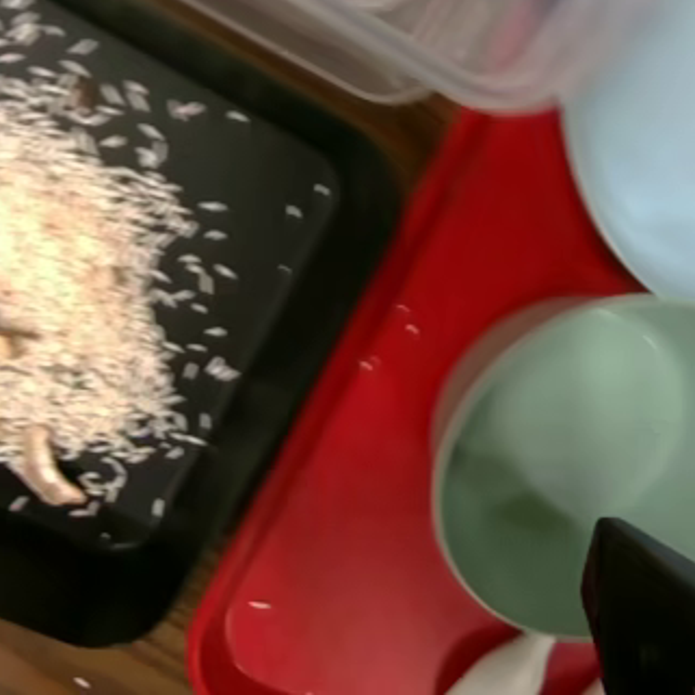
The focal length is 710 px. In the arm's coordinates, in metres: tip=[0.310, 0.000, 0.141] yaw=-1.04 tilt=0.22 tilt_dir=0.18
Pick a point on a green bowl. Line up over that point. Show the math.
Green bowl: at (622, 412)
Where the gripper would land: (252, 299)
Error right in the image ≈ 0.136 m
Error up in the image ≈ -0.044 m
Image right, in the arm's axes = (cos(yaw), sin(yaw)) = (cos(-1.04), sin(-1.04)) = (0.506, -0.862)
Image up, in the arm's axes = (-sin(yaw), cos(yaw)) = (0.862, 0.506)
Move = error right × image right + error up × image up = 0.136 × (0.506, -0.862) + (-0.044) × (0.862, 0.506) = (0.031, -0.139) m
New position = tip + move = (0.310, 0.000) + (0.031, -0.139) = (0.341, -0.139) m
Distance to move = √(0.031² + (-0.139)²) = 0.142 m
Lined up before moving (within 0.02 m)? 0.142 ≥ 0.02, so no
